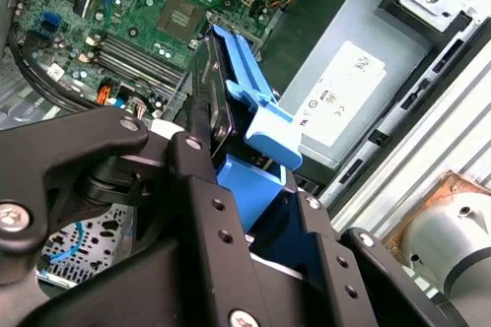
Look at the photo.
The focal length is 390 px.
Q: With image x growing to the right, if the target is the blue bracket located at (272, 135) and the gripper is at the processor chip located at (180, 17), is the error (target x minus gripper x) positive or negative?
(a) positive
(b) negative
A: (a) positive
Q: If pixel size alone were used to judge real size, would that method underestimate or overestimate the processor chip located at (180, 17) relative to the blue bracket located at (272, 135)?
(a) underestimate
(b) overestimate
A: (a) underestimate
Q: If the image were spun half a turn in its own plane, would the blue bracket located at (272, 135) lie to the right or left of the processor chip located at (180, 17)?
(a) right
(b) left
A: (b) left
